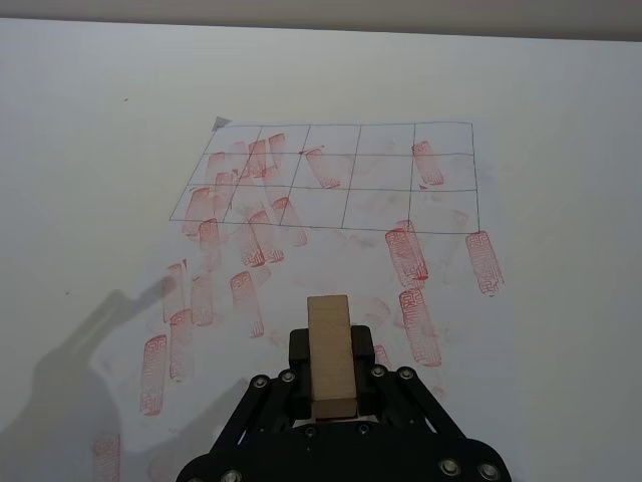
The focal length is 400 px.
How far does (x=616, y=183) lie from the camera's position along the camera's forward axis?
0.637 feet

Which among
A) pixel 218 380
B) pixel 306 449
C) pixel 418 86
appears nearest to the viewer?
pixel 306 449

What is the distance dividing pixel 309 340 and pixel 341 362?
0.64 inches

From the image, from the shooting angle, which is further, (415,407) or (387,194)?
(387,194)

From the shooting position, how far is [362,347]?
159mm

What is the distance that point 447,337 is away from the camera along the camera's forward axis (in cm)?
18.0

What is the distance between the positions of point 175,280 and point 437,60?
0.22 meters

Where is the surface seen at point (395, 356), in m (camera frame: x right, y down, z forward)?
(0.034, 0.052, 0.179)

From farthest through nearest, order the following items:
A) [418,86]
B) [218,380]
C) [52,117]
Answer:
[52,117] → [418,86] → [218,380]

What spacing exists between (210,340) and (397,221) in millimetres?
115

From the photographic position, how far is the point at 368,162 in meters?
0.23

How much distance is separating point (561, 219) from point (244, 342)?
0.17 meters

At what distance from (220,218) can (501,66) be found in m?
0.20

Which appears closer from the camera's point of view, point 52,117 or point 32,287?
point 32,287

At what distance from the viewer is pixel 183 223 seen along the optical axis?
0.24 metres

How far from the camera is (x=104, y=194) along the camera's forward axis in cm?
25.7

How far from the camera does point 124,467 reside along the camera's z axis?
171 millimetres

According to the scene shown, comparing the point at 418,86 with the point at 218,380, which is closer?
the point at 218,380

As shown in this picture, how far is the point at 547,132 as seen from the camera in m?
0.22

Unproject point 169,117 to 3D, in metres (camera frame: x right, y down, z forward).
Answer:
(-0.109, -0.088, 0.281)

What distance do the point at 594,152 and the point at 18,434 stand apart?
32.1 cm

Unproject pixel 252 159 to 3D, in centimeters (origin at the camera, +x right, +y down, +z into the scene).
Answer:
(-4.4, -5.2, 25.1)

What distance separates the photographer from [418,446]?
10.7 centimetres
